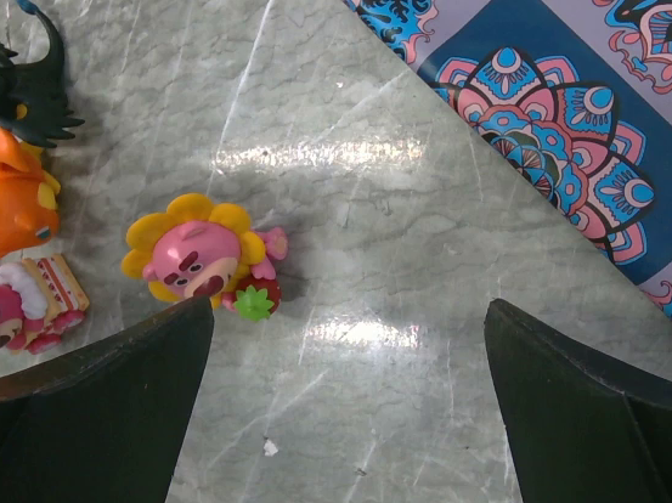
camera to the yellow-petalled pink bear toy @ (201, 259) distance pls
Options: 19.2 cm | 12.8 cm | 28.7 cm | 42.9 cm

19.2 cm

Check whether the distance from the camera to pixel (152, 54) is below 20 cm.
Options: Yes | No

No

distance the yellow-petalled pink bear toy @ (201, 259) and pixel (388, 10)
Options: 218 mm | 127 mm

127 mm

